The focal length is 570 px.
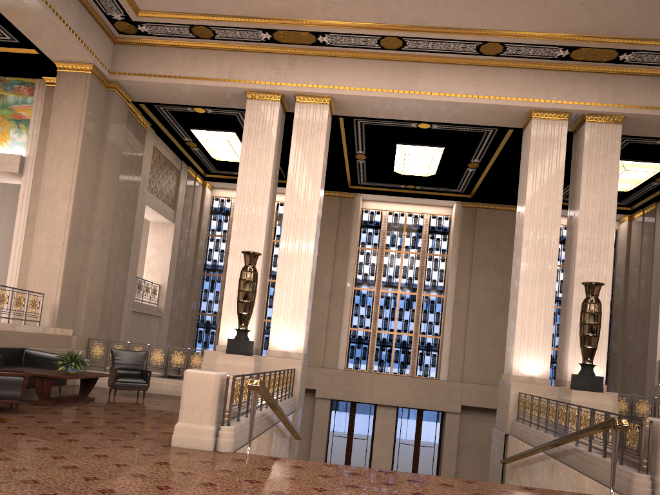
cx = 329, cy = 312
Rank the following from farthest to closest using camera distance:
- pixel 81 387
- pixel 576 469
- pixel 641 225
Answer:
pixel 641 225, pixel 81 387, pixel 576 469

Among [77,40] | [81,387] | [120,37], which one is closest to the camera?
[81,387]

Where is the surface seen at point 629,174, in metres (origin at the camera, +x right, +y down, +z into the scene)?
(7.41, -3.42, 14.05)

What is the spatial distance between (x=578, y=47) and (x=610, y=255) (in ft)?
12.9

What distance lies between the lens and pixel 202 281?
1906 centimetres

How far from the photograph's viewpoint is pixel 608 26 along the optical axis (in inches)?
391

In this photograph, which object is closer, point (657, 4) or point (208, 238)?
point (657, 4)

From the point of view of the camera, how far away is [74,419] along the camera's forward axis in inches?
275

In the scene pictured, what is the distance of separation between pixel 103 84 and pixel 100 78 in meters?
0.15

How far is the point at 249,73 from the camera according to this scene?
38.1ft

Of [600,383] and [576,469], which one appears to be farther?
[600,383]

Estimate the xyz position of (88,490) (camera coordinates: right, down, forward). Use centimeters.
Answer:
(-168, 124, 396)

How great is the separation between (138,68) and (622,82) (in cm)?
971

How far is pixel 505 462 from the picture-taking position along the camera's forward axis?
32.1 ft

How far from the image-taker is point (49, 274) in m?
11.0

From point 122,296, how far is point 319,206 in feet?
18.0

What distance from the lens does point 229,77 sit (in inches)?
458

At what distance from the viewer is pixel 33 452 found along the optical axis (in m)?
4.96

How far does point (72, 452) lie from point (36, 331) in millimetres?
6020

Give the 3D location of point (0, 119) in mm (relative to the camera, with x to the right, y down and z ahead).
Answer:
(-7053, -4140, 12172)

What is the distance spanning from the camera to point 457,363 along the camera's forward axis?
17616 mm

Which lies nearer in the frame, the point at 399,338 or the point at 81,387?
the point at 81,387

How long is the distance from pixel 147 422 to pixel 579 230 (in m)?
8.64
